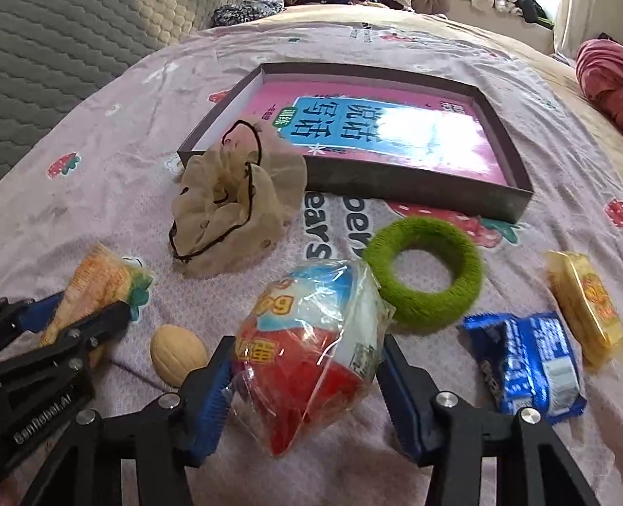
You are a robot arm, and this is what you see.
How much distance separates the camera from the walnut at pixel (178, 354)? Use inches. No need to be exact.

5 inches

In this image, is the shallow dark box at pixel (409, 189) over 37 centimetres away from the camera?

No

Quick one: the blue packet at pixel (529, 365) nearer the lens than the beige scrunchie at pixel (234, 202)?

Yes

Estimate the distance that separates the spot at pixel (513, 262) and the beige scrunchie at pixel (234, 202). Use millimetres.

200 millimetres

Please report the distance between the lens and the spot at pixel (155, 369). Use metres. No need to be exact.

0.14 metres

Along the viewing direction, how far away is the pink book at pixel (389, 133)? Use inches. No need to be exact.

11 inches

